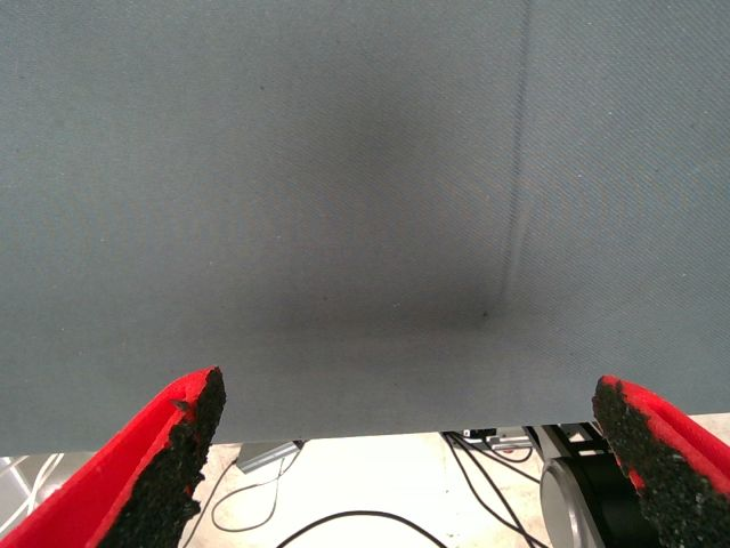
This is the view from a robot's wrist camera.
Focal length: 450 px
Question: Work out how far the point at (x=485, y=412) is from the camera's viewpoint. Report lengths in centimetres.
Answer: About 21 centimetres.

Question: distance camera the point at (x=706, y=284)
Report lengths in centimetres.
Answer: About 18 centimetres.

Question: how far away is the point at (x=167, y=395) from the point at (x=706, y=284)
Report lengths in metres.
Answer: About 0.20 metres.

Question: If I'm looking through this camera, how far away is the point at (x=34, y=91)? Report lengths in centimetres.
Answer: About 14 centimetres.

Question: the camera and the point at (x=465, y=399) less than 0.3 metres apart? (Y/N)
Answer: Y.

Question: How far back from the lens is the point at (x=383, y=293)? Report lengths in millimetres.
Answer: About 178 millimetres.

